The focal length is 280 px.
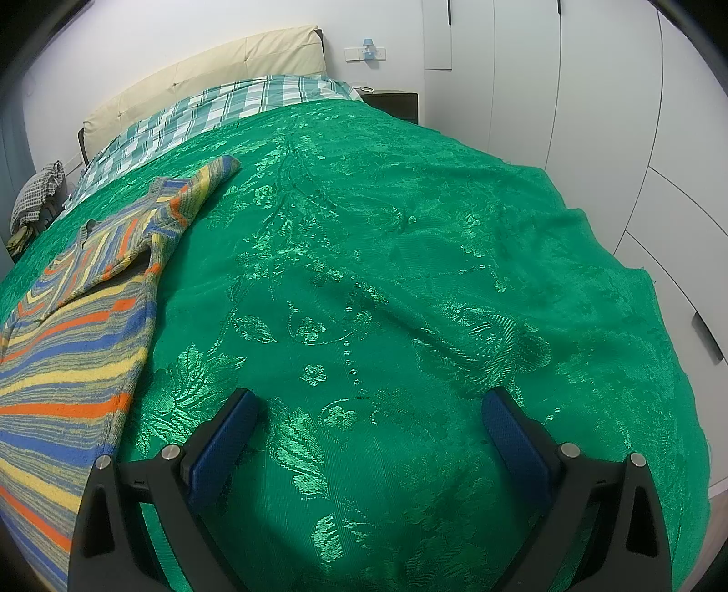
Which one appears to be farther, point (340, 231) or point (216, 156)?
point (216, 156)

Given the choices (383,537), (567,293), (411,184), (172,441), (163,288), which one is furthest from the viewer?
(411,184)

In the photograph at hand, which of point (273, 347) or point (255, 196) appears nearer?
point (273, 347)

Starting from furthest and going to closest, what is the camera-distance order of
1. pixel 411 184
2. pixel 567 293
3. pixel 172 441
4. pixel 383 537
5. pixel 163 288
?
pixel 411 184 → pixel 163 288 → pixel 567 293 → pixel 172 441 → pixel 383 537

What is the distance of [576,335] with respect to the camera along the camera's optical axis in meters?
0.097

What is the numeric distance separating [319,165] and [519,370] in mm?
236

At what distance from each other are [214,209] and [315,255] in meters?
0.136

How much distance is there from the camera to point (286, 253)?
0.151 meters

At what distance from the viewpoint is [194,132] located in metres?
0.807

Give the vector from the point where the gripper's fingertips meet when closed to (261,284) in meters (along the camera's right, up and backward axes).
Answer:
(-0.053, 0.049, -0.002)

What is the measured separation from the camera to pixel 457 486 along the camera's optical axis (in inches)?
3.01

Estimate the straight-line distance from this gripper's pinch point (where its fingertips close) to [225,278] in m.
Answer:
0.099

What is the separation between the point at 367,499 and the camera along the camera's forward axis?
7.6 centimetres

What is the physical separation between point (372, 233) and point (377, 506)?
0.133 metres

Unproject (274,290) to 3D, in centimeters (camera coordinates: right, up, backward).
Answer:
(-4.4, 0.9, -12.8)

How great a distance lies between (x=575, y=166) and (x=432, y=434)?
99.7cm

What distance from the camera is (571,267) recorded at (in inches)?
5.22

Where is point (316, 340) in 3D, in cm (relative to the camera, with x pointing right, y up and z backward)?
(-2.1, -1.3, -11.3)

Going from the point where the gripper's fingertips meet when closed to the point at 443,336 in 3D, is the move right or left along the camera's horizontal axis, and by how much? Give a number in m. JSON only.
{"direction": "right", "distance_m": 0.029}

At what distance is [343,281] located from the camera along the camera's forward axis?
12.7 cm

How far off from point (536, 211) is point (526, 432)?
0.167 meters

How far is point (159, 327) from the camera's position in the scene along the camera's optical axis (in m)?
0.127

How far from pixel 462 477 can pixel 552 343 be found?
64 mm

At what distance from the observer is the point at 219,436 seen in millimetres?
71

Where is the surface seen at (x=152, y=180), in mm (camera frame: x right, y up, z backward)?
(-391, 235, -355)

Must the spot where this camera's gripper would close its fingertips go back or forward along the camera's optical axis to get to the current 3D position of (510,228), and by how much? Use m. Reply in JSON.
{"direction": "forward", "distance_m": 0.027}

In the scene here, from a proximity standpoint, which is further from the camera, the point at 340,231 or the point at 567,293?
the point at 340,231
